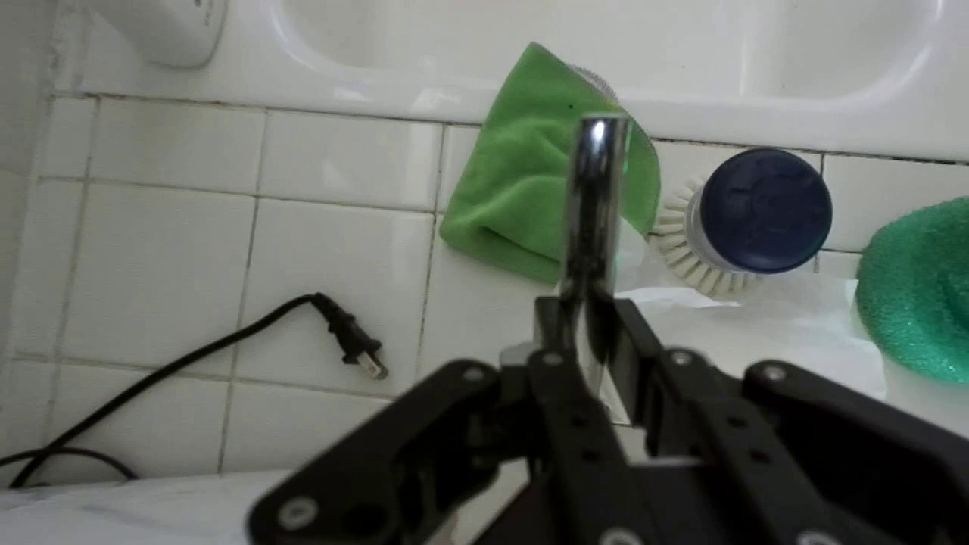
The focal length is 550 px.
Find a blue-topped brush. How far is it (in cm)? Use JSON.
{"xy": [764, 210], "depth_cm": 25.1}
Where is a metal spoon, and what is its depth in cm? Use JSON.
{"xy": [596, 196], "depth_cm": 16.9}
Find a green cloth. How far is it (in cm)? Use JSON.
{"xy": [523, 189], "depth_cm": 31.3}
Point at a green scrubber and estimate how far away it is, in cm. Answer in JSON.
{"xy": [920, 291], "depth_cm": 28.1}
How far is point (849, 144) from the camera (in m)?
0.325
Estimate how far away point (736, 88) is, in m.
0.515
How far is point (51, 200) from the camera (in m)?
0.351
